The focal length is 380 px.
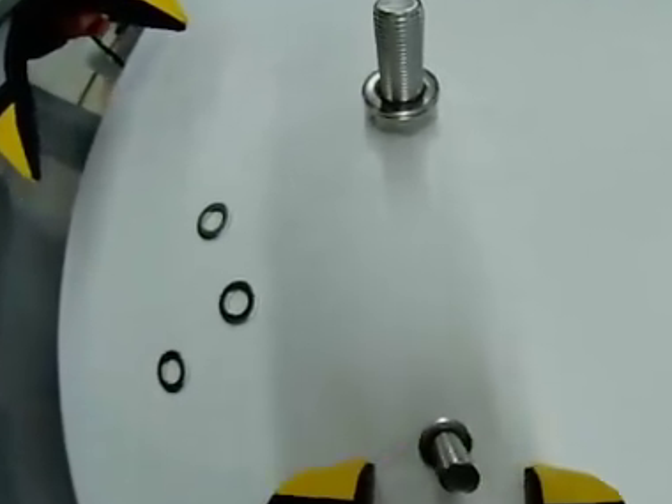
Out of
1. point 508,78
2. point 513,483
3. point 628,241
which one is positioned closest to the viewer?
point 513,483

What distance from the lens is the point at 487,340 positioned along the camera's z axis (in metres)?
0.132

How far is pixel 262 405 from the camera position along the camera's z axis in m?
0.144

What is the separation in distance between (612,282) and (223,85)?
9.63 inches

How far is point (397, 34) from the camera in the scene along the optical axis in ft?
0.417

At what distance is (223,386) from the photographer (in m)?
0.150

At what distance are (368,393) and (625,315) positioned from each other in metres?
0.113

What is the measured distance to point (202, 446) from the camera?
143 millimetres

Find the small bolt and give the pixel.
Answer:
(448, 455)

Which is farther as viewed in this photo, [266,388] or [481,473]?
[266,388]

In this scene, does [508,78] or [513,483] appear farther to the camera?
[508,78]

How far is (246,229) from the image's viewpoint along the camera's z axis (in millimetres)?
174

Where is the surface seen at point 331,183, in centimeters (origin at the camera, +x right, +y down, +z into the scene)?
(-0.3, -3.2, 17.2)

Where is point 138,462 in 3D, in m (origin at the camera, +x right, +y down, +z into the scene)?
(-0.107, 0.096, 0.148)

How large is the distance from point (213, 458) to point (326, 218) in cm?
11.7

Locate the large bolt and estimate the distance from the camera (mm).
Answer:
(397, 53), 136 mm

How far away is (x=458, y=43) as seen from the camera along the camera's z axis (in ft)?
0.638

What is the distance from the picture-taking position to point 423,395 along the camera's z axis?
131mm
